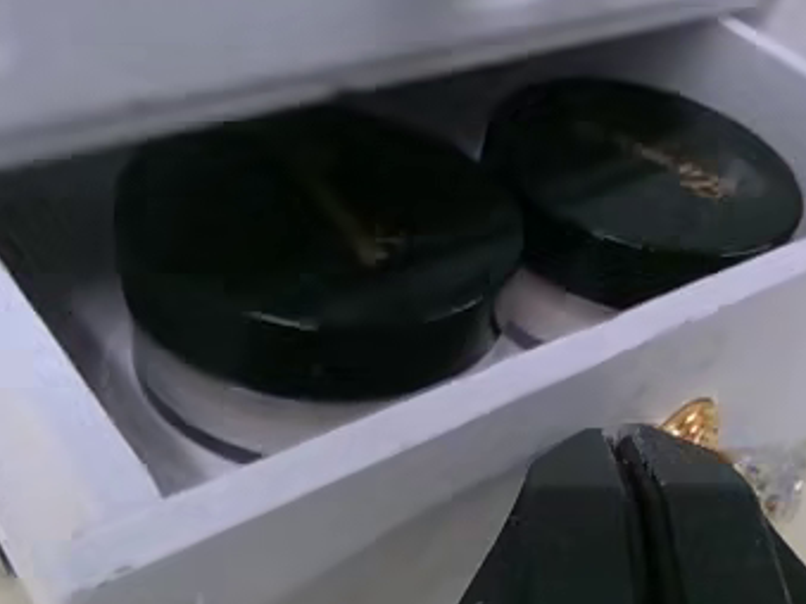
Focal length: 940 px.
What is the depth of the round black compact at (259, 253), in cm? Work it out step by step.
Actual size ≈ 4.9 cm
Endpoints: (117, 253), (519, 253)
Apparent size = 519 − 117 = 402 px
Distance = focal length × actual size / apparent size = 940 × 4.9 / 402 = 11.5 cm
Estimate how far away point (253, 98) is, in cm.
10.9
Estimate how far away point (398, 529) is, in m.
0.09
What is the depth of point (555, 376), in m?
0.09
